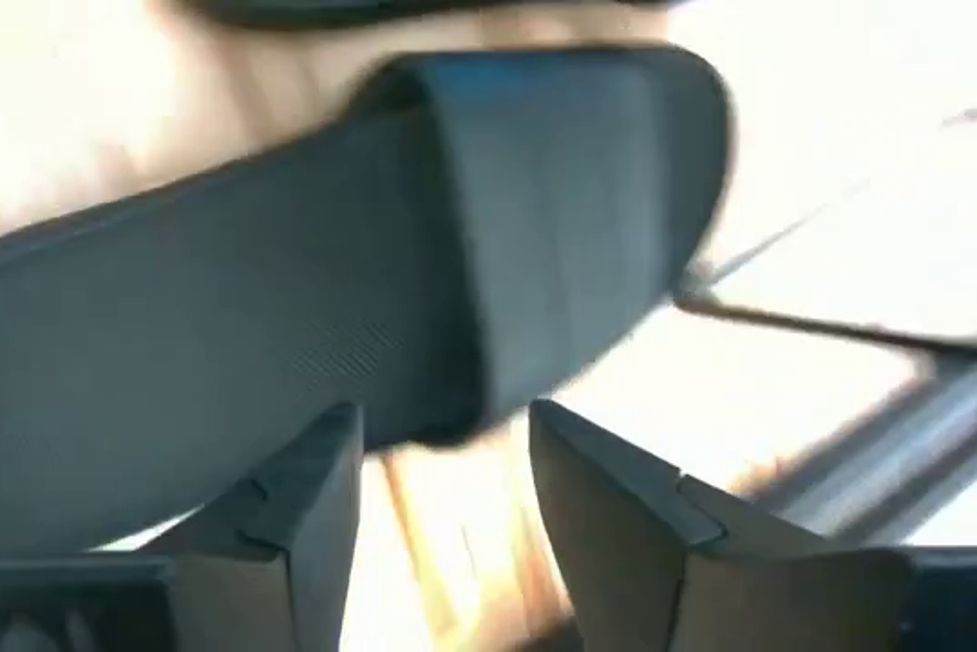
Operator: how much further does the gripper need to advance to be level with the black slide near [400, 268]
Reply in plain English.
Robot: Moving straight along its axis, the tool tip reaches the level of the black slide near [400, 268] after 6.9cm.
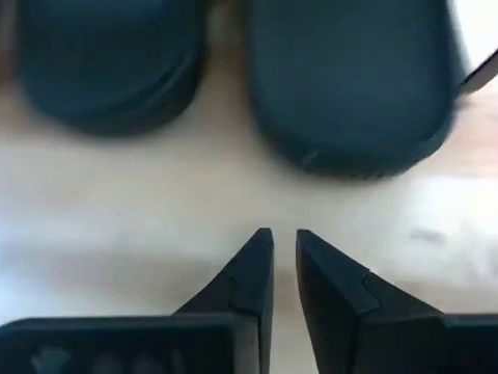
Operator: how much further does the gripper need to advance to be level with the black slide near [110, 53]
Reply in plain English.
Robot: Moving straight along its axis, the tool tip reaches the level of the black slide near [110, 53] after 5.4cm.
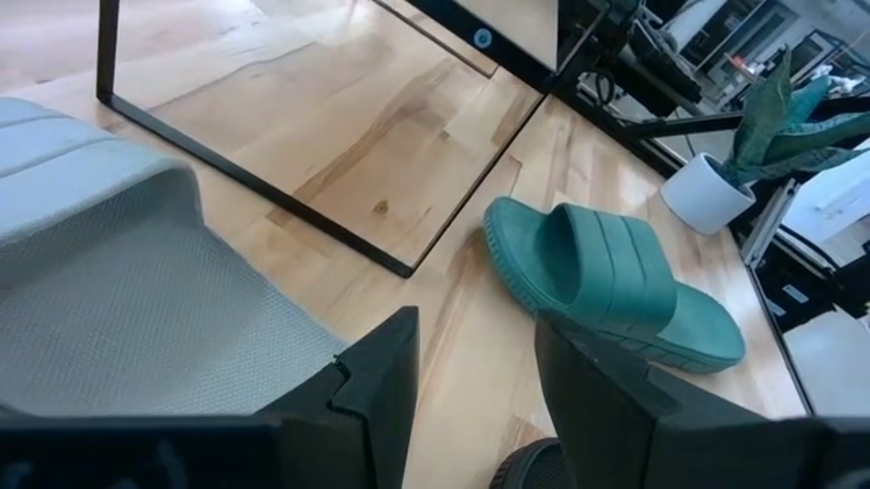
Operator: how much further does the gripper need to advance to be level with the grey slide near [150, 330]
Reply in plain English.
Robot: Moving straight along its axis, the tool tip reaches the level of the grey slide near [150, 330] after 4.5cm.
